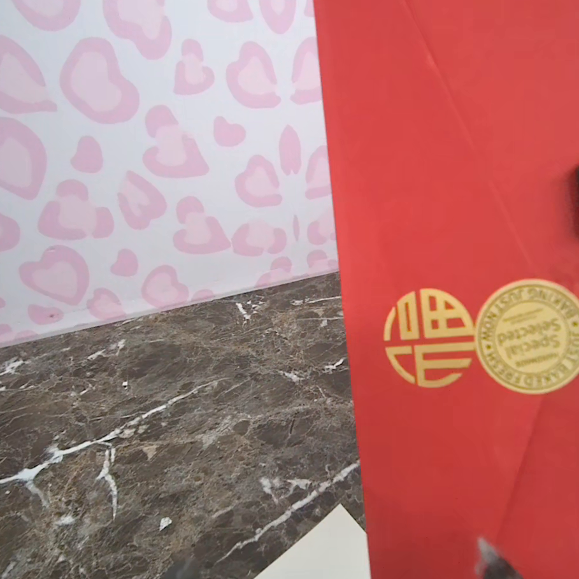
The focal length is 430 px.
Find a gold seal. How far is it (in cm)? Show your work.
Pixel: (531, 327)
Endpoints: (533, 279), (533, 393)
Apparent size = 393 - 279 = 114 px
Real size ~ 2.4 cm
Depth = focal length * real size / apparent size = 430 * 2.4 / 114 = 9.1 cm
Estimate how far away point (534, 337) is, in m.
0.09
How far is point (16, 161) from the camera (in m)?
0.44
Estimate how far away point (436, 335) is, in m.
0.10
